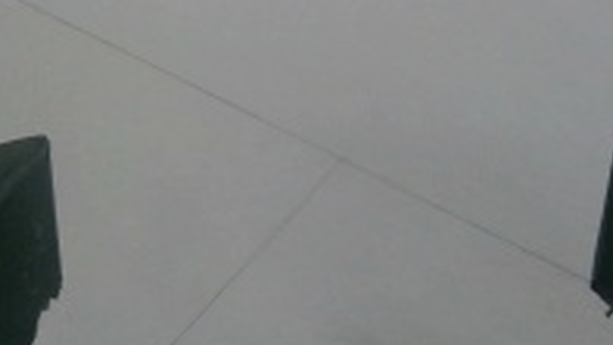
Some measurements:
Query: Please determine whether pixel (175, 184) is closer to the camera than pixel (82, 327).
Result: No.
Query: Checking: how far is pixel (48, 119) from my camera right now? Measure in cm.
Result: 20.0 centimeters.
Query: Work out whether pixel (104, 26) or pixel (197, 253) is the more distant one.
Result: Pixel (104, 26).
Query: How long would a straight line from pixel (175, 184) to pixel (82, 327) be? Measure in cm.
Result: 4.5 centimeters.
Query: Say the depth of pixel (66, 312). Measure in cm.
Result: 15.7 centimeters.
Query: Find the depth of pixel (175, 281). Measure in cm.
Result: 16.0 centimeters.
Query: What's the spatial distance between pixel (197, 253) and pixel (66, 312)? Measure in cm.
Result: 3.3 centimeters.
